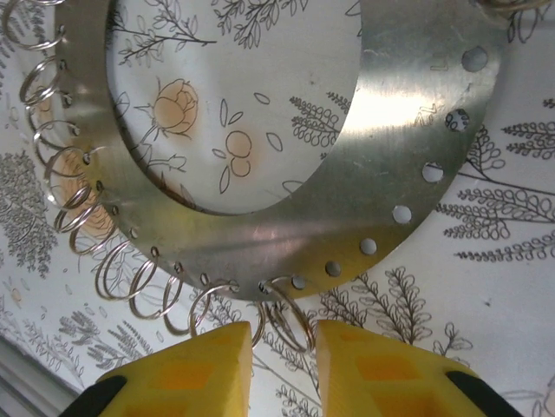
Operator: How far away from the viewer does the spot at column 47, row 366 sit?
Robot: 184 millimetres
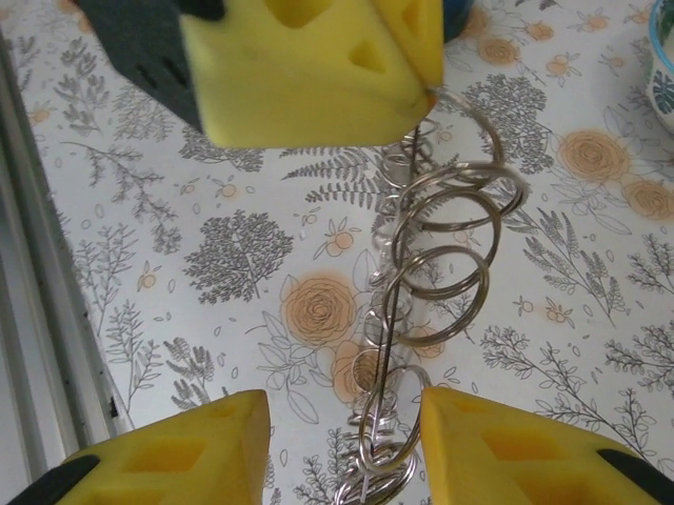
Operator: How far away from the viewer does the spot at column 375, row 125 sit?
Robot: 71 millimetres
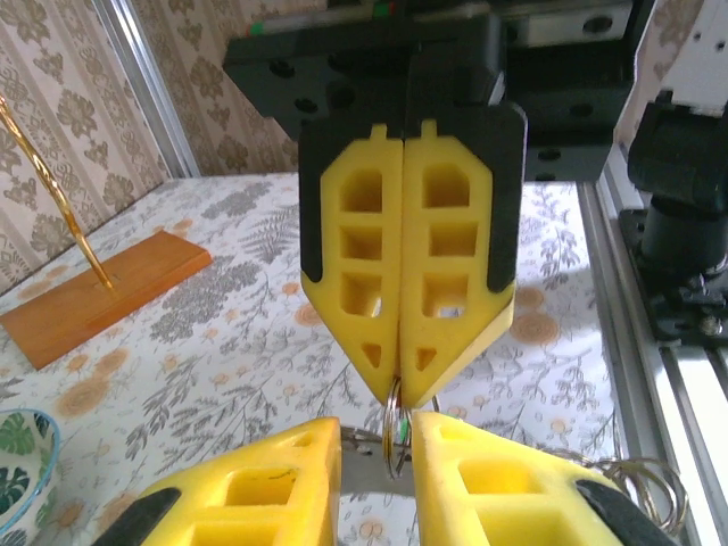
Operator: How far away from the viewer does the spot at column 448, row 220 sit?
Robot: 97 millimetres
